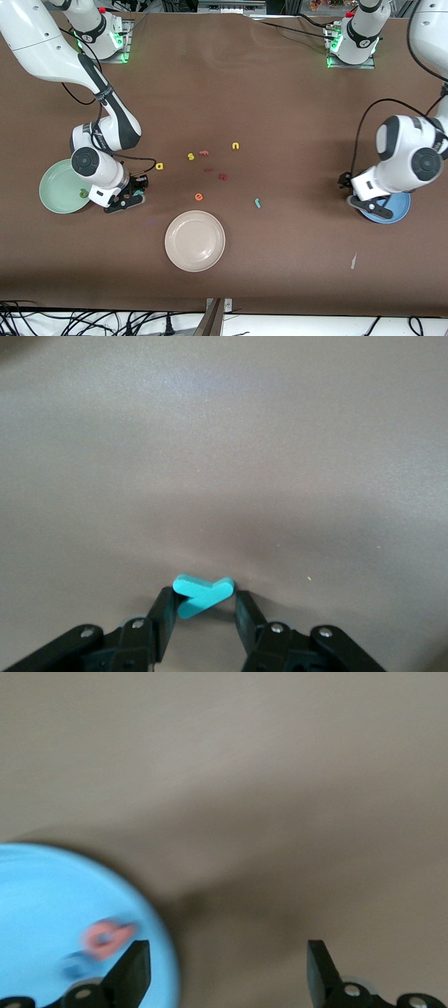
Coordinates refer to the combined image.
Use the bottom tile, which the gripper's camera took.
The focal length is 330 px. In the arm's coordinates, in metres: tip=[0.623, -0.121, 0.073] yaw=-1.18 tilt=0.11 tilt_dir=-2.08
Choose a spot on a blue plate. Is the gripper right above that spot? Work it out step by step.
Blue plate: pixel (26, 900)
Where the gripper would land: (227, 891)
Offset right in the picture ≈ -0.139 m
Offset up in the picture ≈ 0.003 m
Picture right, in the arm's axes = (cos(yaw), sin(yaw)) = (cos(-1.18), sin(-1.18)) = (0.381, -0.925)
Picture up, in the arm's axes = (-sin(yaw), cos(yaw)) = (0.925, 0.381)
Move = offset right · picture right + offset up · picture up = -0.139 · (0.381, -0.925) + 0.003 · (0.925, 0.381) = (-0.050, 0.130) m
Target = tip + move = (0.623, -0.121) + (-0.050, 0.130) = (0.573, 0.009) m
Length of the move = √((-0.050)² + 0.130²) = 0.139 m
Lined up (within 0.02 m)? 0.139 ≥ 0.02, so no
